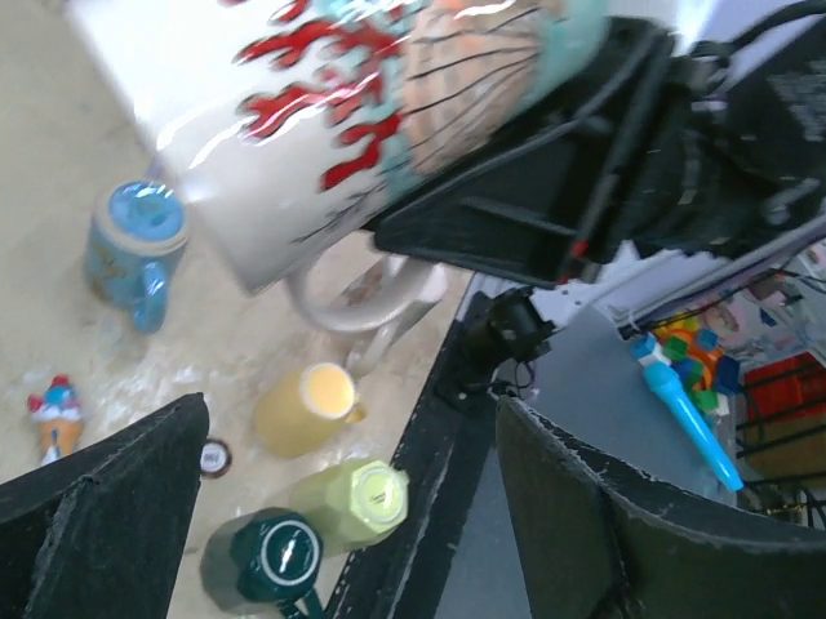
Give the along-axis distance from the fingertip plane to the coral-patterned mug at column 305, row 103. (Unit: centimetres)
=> 4.1cm.
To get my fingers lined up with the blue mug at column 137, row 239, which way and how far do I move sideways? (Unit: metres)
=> Left by 0.200m.
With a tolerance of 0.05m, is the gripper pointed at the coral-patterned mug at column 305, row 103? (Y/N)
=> N.
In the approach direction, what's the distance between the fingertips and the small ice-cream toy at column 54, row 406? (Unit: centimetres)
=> 16.7cm.
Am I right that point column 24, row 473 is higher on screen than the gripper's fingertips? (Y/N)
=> N.
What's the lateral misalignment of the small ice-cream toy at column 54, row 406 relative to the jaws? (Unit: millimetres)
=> Left by 261mm.
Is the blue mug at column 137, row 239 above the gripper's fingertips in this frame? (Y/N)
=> Y.
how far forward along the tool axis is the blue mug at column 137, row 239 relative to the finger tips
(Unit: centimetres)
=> 28.5cm.
